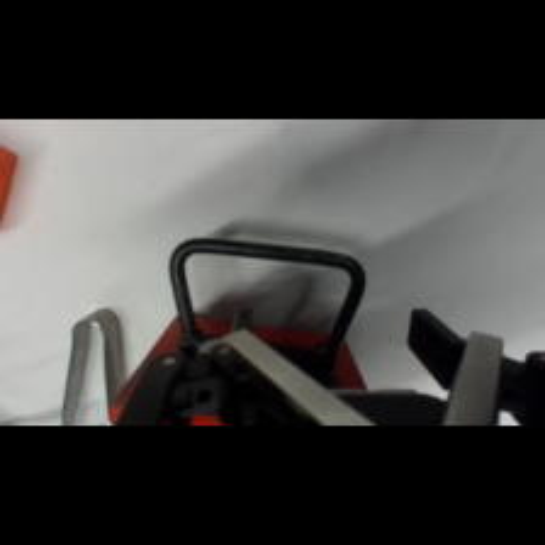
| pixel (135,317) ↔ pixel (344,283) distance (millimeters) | 146 |
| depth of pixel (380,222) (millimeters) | 184 |
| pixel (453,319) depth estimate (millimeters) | 207 |
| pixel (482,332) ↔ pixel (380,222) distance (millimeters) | 113 |
